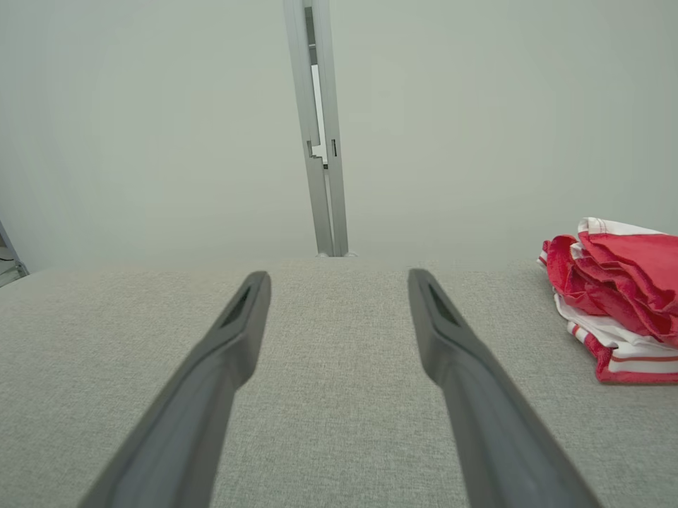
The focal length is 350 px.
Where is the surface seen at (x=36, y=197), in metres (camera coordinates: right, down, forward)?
(-0.861, -0.160, 0.934)

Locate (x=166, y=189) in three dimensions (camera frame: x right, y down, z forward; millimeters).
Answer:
(-431, -162, 851)

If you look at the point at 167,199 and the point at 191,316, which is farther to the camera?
the point at 167,199

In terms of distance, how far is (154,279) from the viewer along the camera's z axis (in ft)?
1.633

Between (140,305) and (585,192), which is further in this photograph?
(585,192)

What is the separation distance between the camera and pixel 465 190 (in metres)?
0.732

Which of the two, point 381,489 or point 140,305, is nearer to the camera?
point 381,489

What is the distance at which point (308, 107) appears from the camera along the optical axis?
715mm

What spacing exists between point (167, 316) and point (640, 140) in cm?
84.2

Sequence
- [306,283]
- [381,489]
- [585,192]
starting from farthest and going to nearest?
[585,192], [306,283], [381,489]

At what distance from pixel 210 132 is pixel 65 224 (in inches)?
22.38

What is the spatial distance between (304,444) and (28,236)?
3.990ft

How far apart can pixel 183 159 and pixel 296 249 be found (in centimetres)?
34.3

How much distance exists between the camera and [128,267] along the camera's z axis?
0.564m

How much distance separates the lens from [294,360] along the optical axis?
311mm

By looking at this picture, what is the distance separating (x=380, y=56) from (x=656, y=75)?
47.9 cm

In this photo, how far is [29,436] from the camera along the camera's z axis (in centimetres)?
26.2

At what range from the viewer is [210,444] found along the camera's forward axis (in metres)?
0.066

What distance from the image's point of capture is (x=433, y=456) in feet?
0.744

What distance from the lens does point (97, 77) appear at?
0.753 m

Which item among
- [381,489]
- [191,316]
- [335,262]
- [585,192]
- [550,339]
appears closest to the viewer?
[381,489]

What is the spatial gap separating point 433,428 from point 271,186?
2.169ft

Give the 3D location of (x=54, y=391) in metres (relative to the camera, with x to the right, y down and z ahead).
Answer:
(-0.261, 0.126, 0.301)
